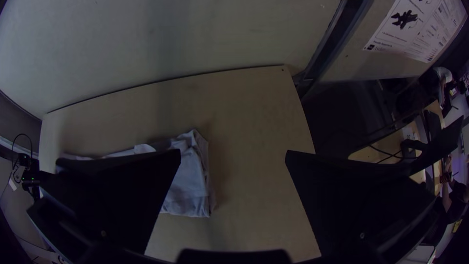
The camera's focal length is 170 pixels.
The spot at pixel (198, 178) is 19 millimeters above the table.
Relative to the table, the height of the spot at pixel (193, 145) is 17 millimeters.
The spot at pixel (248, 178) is 0 millimeters above the table.
